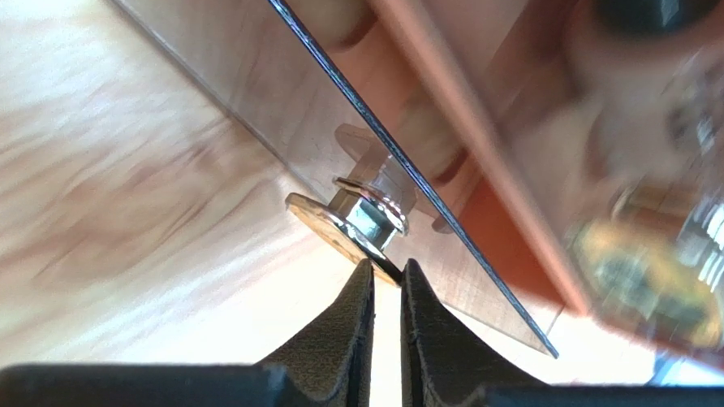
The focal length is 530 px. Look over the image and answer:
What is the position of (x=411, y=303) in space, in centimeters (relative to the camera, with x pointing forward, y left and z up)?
(10.7, -1.0, -2.0)

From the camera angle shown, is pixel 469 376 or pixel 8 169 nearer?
pixel 469 376

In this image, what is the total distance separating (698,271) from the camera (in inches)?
5.24

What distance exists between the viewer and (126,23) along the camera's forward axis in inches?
5.11

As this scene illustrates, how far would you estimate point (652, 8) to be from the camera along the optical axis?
0.421 ft

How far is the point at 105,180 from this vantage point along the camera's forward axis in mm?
135

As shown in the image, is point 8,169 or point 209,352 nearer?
point 8,169

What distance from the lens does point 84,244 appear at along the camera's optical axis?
0.444 feet

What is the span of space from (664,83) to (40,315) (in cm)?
16.5

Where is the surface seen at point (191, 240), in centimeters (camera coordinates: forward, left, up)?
(15.4, 4.9, -1.1)

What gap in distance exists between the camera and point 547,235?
14.2cm

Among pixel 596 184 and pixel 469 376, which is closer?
pixel 469 376

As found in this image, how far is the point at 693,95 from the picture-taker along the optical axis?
0.13 metres

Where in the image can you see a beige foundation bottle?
(656,53)

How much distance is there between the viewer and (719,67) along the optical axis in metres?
0.12

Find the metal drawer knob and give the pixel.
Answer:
(350, 222)

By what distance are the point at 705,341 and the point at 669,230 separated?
0.04 m

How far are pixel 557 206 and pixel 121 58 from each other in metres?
0.12

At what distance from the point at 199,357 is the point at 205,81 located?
3.28 inches
